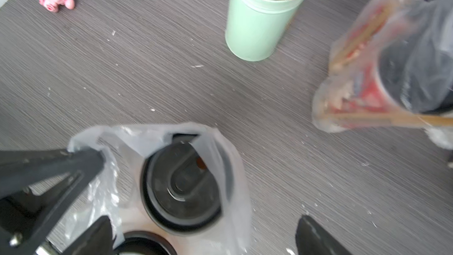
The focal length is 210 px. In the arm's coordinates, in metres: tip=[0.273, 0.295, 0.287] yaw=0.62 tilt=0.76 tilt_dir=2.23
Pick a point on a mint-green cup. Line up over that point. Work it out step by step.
Mint-green cup: at (260, 17)
Spot straight below the gripper: (215, 188)
Gap right in the image ≈ 0.062 m
Gap up in the image ≈ 0.216 m
Image right, in the arm's axes = (cos(yaw), sin(yaw)) = (cos(0.62), sin(0.62)) = (0.814, 0.581)
Image up, in the arm's axes = (-sin(yaw), cos(yaw)) = (-0.581, 0.814)
Move = gap right × image right + gap up × image up = 0.062 × (0.814, 0.581) + 0.216 × (-0.581, 0.814) = (-0.075, 0.212) m
Target = tip + move = (0.273, 0.295) + (-0.075, 0.212) = (0.198, 0.507) m
Length of the move = √((-0.075)² + 0.212²) = 0.225 m
Lined up before the move (within 0.02 m)? 0.225 ≥ 0.02, so no
